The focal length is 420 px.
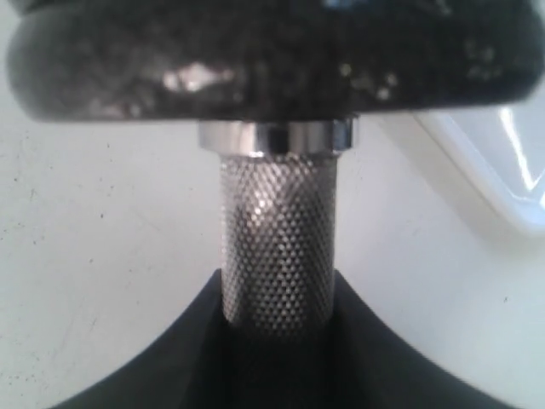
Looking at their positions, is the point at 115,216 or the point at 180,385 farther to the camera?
the point at 115,216

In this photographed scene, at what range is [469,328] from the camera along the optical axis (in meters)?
0.21

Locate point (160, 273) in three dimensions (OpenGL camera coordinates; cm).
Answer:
(-4.1, -3.2, -15.5)

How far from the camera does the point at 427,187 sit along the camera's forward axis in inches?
8.41

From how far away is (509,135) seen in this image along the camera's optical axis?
0.761 feet

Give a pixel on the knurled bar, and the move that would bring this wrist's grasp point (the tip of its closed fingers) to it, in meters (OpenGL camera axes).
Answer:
(277, 247), offset (0.000, 0.020, 0.038)

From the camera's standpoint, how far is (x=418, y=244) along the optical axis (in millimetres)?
207

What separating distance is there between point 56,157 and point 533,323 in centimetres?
24.8

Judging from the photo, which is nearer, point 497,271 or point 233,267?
point 233,267

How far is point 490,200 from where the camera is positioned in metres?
0.22

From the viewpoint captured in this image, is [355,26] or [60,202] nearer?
[355,26]

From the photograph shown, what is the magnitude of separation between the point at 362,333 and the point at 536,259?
20.1 centimetres

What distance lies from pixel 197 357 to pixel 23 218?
0.10 meters

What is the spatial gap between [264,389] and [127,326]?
0.08m

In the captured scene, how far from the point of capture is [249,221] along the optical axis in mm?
82

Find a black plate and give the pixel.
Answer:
(272, 55)

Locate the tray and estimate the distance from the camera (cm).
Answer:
(502,163), 22.8 cm

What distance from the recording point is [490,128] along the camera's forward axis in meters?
0.23

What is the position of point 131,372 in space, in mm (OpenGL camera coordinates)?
(-23, -30, -69)

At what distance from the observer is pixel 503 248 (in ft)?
0.74
